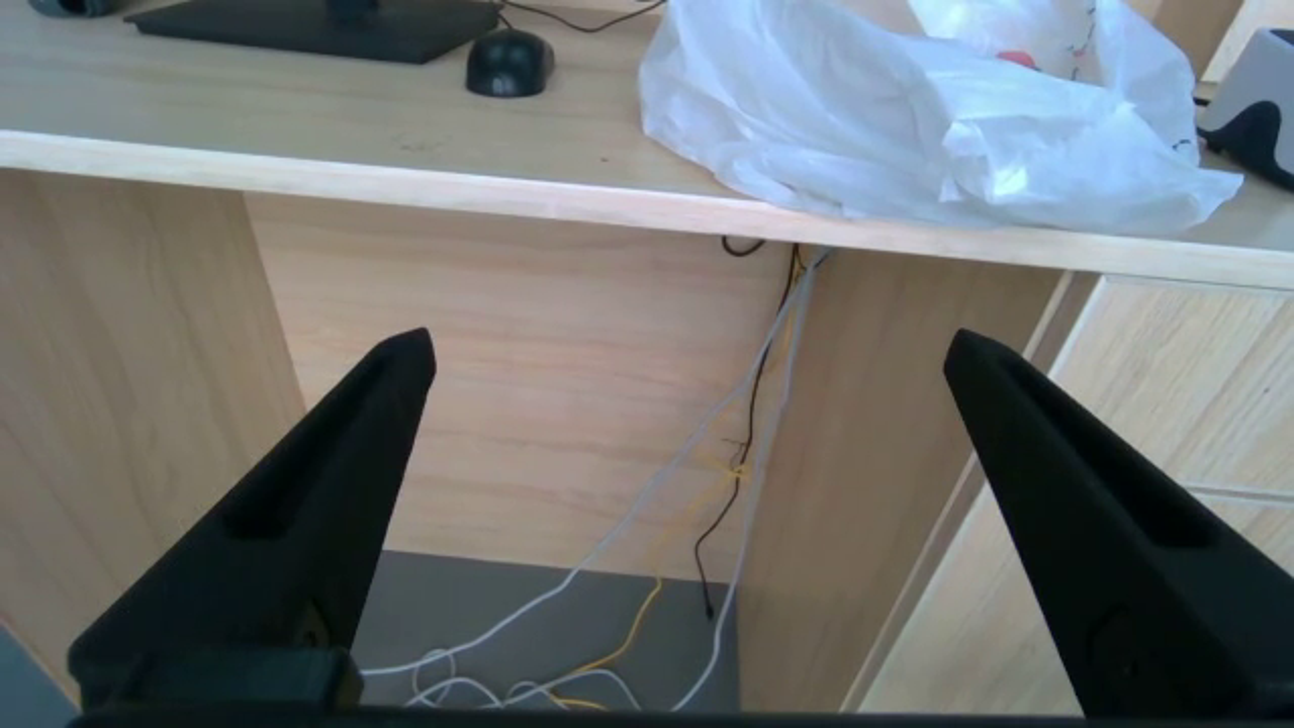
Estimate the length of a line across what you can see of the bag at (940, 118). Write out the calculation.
Physical span ≈ 28.1 cm
Edges: (641, 118), (1193, 118)
Span in the image = 1193 - 641 = 552 px
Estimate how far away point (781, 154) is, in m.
0.307
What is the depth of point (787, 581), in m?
0.865
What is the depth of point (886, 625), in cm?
53.6
